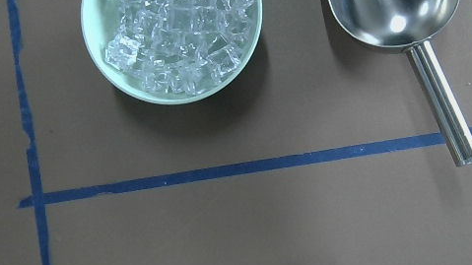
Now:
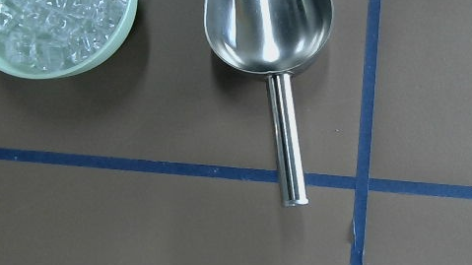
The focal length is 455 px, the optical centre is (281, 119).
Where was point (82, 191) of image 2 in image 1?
[239, 199]
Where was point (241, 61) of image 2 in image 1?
[376, 39]
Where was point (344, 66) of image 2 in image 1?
[461, 20]
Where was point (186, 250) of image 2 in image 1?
[353, 229]
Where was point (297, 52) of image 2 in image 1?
[425, 18]
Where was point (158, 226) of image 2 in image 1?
[320, 213]
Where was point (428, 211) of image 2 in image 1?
out of view
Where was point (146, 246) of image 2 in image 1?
[314, 235]
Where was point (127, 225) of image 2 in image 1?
[291, 219]
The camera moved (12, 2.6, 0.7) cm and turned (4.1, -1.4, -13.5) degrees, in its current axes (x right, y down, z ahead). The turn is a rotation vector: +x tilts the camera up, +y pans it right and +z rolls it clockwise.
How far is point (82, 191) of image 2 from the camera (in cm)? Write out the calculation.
Same point in image 1: (239, 199)
Lens distortion: small
Corrected for the turn = (239, 199) rotated by (-4.1, 1.4, 13.5) degrees = (228, 222)
Shift in x = 228 - 82 = 146 px
Pixels from centre = 228 - 281 = -53 px
Depth = (focal length · move right - pixels from centre · move ahead) / shift = (455 · 12 - (-53) · 0.7) / 146 = (5460 - (-37.1)) / 146 = 5497.1 / 146 = 37.7 cm
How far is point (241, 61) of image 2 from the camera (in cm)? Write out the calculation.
Same point in image 1: (376, 39)
Lens distortion: small
Corrected for the turn = (376, 39) rotated by (-4.1, 1.4, 13.5) degrees = (399, 97)
Shift in x = 399 - 241 = 158 px
Pixels from centre = 399 - 281 = 118 px
Depth = (focal length · move right - pixels from centre · move ahead) / shift = (455 · 12 - 118 · 0.7) / 158 = (5460 - 82.6) / 158 = 5377.4 / 158 = 34.0 cm
